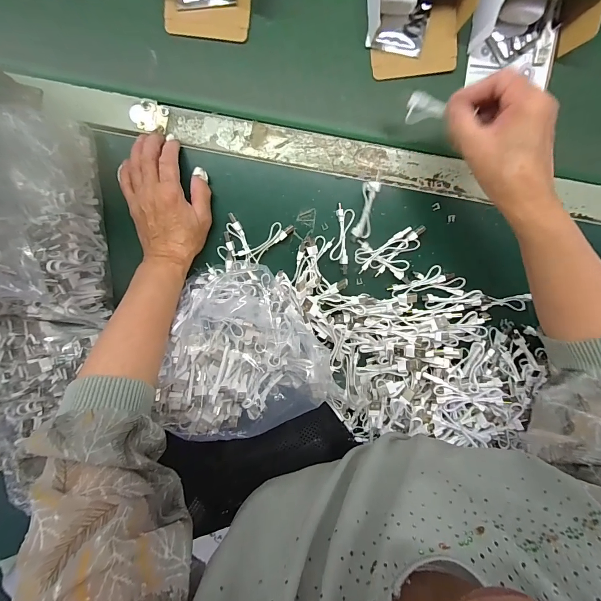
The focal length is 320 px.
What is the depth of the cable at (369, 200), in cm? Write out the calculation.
Edge pixels: (373, 180), (358, 240)
True span ≈ 7.1 cm
Span in pixels = √((373 - 358)² + (240 - 180)²) = 62 px
Distance = focal length · true span / span in pixels = 320 · 7.1 / 62 = 36.6 cm
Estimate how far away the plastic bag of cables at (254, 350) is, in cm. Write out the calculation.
Edge pixels: (244, 260), (244, 438)
True span ≈ 19.9 cm
Span in pixels = 438 - 260 = 178 px
Distance = focal length · true span / span in pixels = 320 · 19.9 / 178 = 35.8 cm
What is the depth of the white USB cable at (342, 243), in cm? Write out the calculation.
Edge pixels: (350, 209), (342, 274)
True span ≈ 7.9 cm
Span in pixels = √((350 - 342)² + (274 - 209)²) = 65 px
Distance = focal length · true span / span in pixels = 320 · 7.9 / 65 = 38.9 cm
